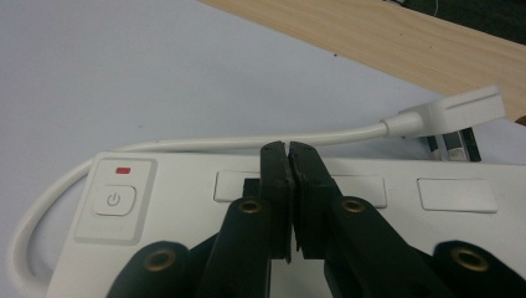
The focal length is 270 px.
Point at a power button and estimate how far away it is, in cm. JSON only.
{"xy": [115, 195], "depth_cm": 11.8}
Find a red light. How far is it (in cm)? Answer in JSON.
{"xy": [120, 170], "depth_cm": 12.3}
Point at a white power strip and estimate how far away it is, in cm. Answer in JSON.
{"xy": [158, 195], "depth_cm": 11.9}
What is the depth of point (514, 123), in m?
0.152
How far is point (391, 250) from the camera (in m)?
0.056
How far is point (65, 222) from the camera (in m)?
0.139
